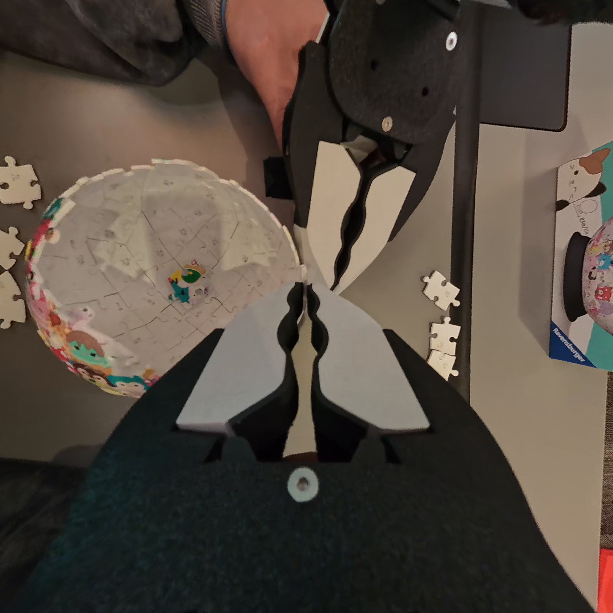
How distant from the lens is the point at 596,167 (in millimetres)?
224

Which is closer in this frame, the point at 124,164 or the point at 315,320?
the point at 315,320

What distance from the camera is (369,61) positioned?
109mm

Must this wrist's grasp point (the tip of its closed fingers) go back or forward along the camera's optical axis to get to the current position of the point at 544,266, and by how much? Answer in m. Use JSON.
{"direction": "forward", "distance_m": 0.115}

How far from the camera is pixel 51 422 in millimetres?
207

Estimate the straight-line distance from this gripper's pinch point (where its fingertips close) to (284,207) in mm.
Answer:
115

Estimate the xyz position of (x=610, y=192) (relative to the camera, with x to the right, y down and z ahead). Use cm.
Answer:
(25.3, -9.4, 21.4)

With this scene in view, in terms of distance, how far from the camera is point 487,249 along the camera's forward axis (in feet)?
0.821

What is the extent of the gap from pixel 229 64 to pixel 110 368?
10.01 inches

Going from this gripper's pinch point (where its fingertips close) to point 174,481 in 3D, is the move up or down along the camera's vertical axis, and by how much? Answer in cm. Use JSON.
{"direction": "down", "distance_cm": 4.4}

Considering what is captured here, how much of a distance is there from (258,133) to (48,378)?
0.264 m

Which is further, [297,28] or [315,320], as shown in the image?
[297,28]

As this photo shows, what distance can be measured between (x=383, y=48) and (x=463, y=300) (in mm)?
211

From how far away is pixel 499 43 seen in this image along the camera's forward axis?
0.804 ft

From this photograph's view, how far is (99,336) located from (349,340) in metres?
0.089

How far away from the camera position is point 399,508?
4.6cm

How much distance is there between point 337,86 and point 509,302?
0.253 m

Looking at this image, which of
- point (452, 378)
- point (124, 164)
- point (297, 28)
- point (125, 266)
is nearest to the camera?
point (297, 28)

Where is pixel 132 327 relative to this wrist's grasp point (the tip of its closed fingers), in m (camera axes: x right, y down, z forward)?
(-0.117, 0.024, 0.032)

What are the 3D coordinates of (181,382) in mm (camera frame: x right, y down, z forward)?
(-36, 22, 73)

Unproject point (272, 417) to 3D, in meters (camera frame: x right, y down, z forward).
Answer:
(-0.009, 0.029, 0.068)

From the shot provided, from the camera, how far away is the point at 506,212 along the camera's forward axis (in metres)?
0.252

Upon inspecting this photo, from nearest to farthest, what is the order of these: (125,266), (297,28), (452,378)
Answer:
(297,28) → (125,266) → (452,378)

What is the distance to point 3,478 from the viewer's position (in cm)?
20.2

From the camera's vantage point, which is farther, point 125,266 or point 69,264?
point 125,266

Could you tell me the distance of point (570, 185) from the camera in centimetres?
24.4

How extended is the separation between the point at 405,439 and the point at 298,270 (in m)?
0.108
